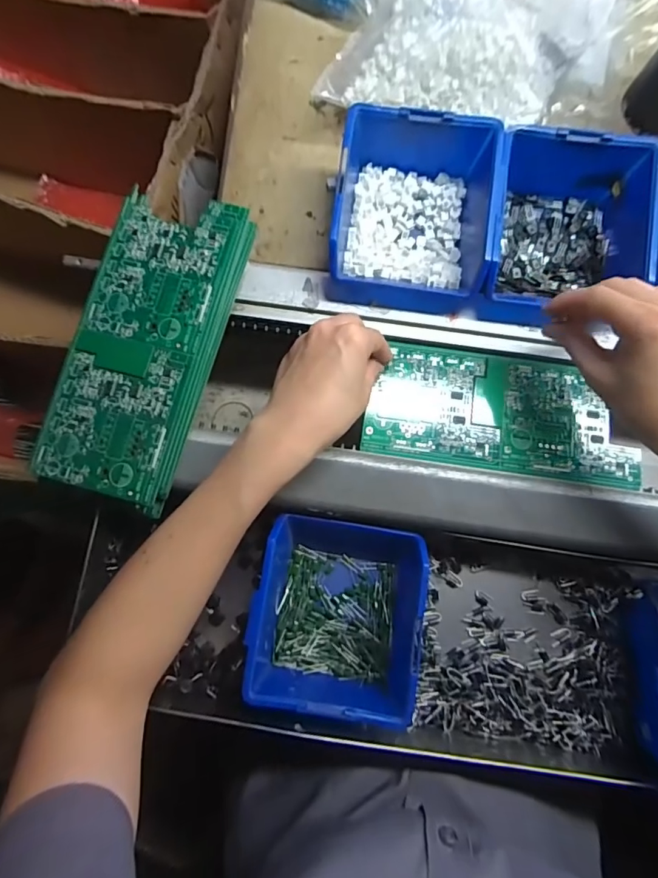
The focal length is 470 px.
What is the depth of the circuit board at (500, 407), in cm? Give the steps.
Opposite edges: (365, 412), (641, 451)
Physical span ≈ 22.3 cm
Span in pixels = √((641 - 365)² + (451 - 412)²) = 279 px
Distance = focal length · physical span / span in pixels = 470 · 22.3 / 279 = 37.6 cm
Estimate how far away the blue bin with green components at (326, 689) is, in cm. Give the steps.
Opposite edges: (352, 523), (322, 717)
Physical span ≈ 15.2 cm
Span in pixels = √((352 - 322)² + (717 - 523)²) = 196 px
Distance = focal length · physical span / span in pixels = 470 · 15.2 / 196 = 36.4 cm
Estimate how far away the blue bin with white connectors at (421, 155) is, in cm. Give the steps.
Opposite edges: (424, 111), (402, 310)
Physical span ≈ 16.0 cm
Span in pixels = √((424 - 402)² + (310 - 111)²) = 200 px
Distance = focal length · physical span / span in pixels = 470 · 16.0 / 200 = 37.6 cm
